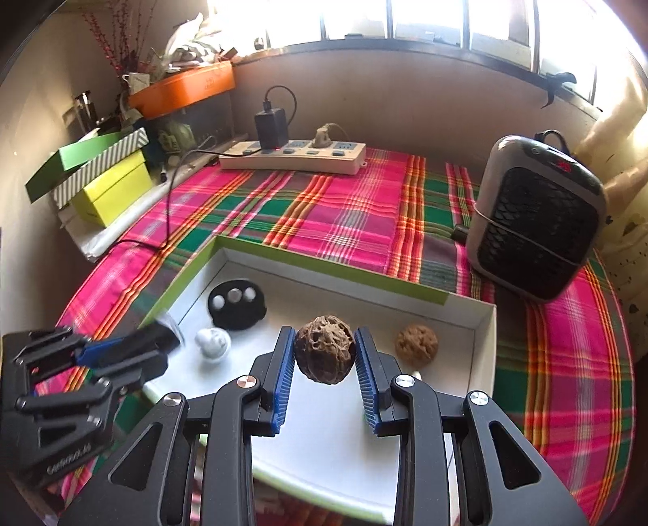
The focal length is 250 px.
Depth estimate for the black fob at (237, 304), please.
17.9 cm

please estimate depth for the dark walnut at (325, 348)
10.1 cm

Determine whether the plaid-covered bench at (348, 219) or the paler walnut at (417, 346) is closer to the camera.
the paler walnut

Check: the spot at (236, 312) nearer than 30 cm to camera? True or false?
true

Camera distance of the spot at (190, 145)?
45.5 cm

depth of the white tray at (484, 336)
14.4 cm

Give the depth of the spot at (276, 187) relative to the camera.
33.6 cm

